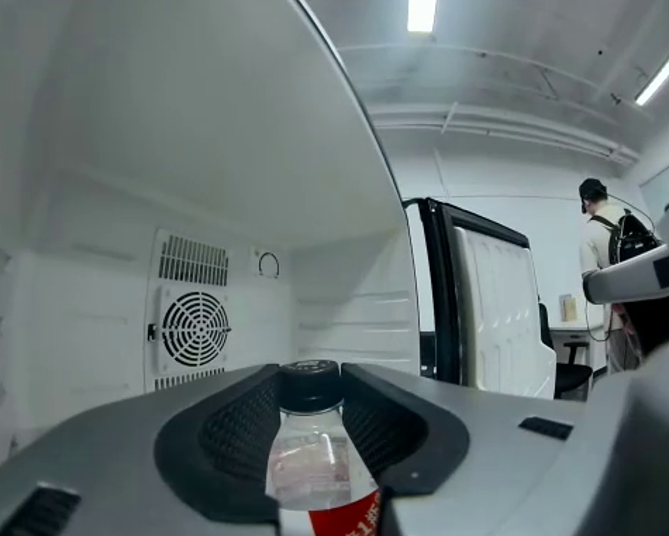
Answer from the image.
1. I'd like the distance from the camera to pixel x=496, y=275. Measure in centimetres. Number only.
35.4
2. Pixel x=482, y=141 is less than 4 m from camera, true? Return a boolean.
true
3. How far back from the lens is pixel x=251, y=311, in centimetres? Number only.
28.3
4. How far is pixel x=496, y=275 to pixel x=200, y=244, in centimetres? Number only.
48.6
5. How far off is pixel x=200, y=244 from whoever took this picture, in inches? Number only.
8.8
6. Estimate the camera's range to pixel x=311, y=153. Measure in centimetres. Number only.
15.5
